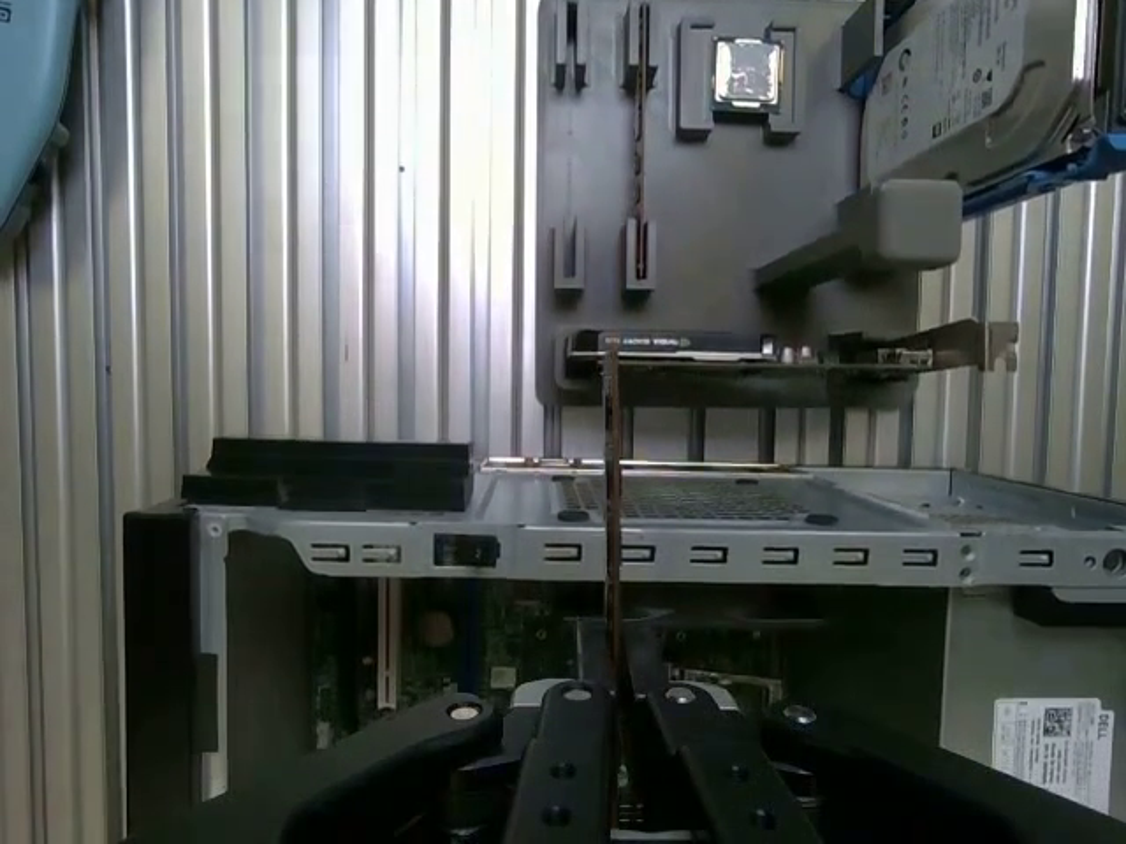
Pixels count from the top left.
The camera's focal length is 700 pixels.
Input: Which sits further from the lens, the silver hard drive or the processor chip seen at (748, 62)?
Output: The processor chip is farther.
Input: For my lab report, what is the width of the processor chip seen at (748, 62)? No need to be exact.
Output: Best guess: 3 centimetres.
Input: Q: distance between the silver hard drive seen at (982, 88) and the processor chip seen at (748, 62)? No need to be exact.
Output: approx 12 centimetres
